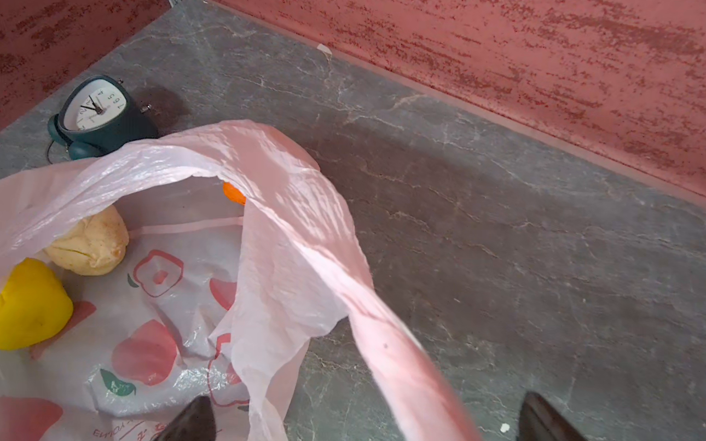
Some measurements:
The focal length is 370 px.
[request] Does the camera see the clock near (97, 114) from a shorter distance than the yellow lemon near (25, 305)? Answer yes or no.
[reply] No
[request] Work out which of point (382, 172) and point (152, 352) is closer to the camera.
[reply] The nearer one is point (152, 352).
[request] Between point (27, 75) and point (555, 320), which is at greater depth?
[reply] Point (27, 75), by depth.
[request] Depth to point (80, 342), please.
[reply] It's 342 mm away.
